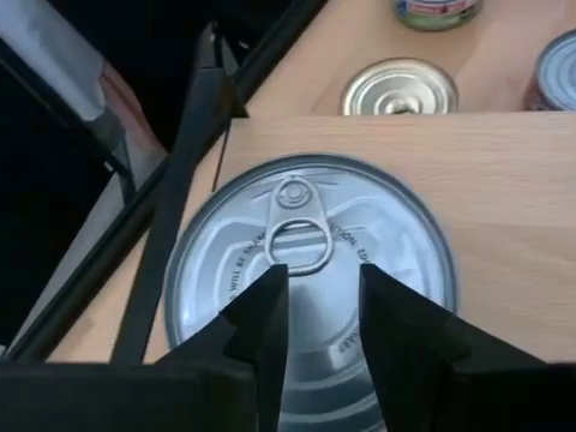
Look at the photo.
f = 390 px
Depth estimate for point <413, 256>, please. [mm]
around 117 mm
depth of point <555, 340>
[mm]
around 124 mm
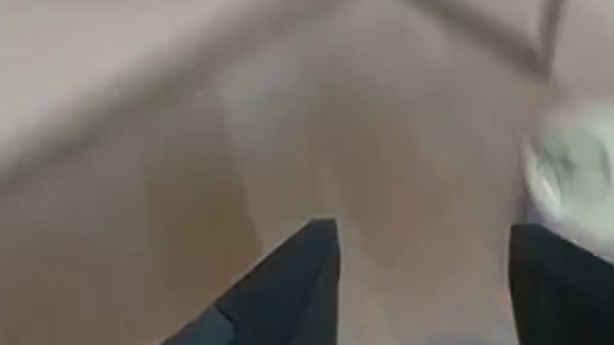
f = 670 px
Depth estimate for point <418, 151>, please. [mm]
around 345 mm
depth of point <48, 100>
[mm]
around 182 mm
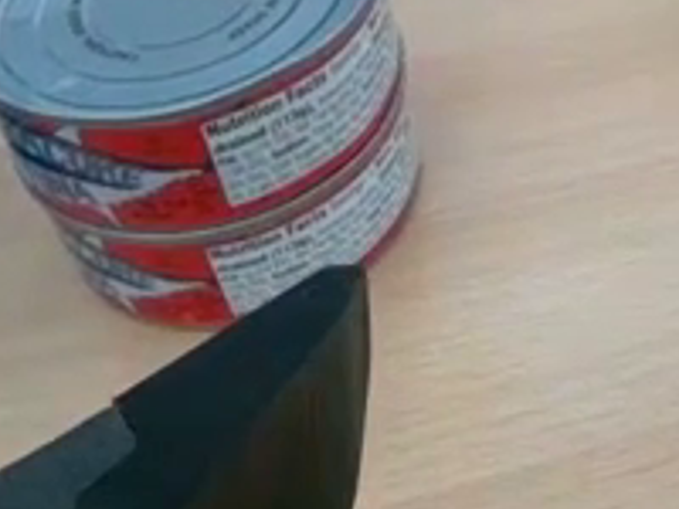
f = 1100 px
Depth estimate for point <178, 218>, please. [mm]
around 217 mm
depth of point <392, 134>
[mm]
around 231 mm
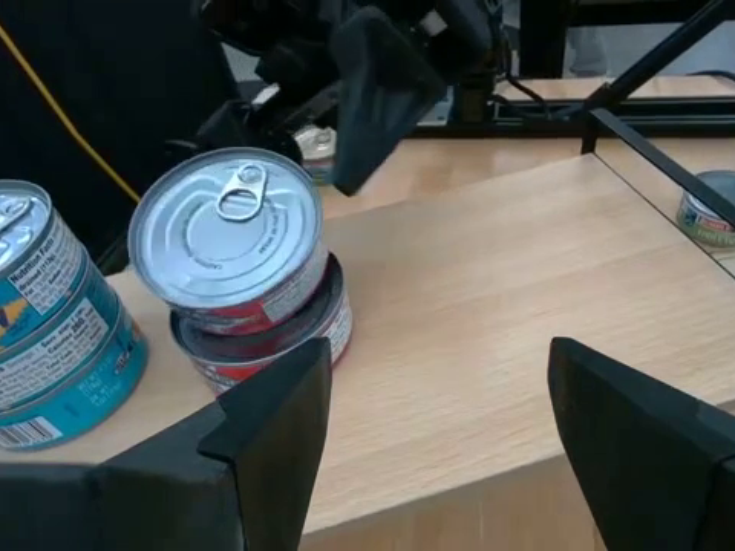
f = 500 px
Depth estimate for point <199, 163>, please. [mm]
around 234 mm
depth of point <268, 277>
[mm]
around 195 mm
